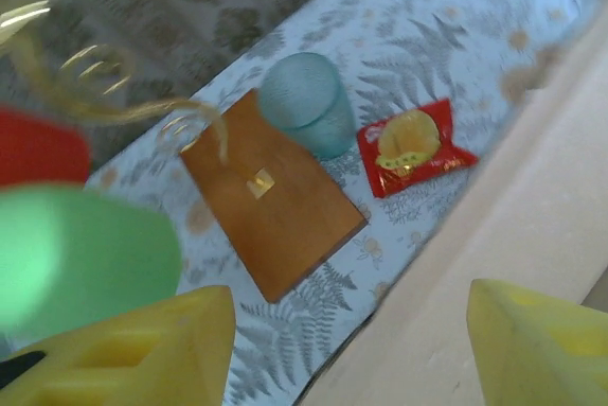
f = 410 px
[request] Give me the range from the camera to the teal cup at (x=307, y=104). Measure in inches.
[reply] It's 13.8 inches away.
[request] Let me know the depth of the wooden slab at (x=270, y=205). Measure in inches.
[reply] Somewhere near 16.5 inches.
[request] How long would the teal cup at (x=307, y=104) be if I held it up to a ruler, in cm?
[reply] 10.4 centimeters or so.
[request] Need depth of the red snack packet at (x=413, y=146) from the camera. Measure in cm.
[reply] It's roughly 38.4 centimeters from the lens.
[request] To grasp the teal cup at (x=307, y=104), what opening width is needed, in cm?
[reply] Best guess: 7.0 centimeters.
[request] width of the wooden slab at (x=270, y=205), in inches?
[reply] Something like 4.6 inches.
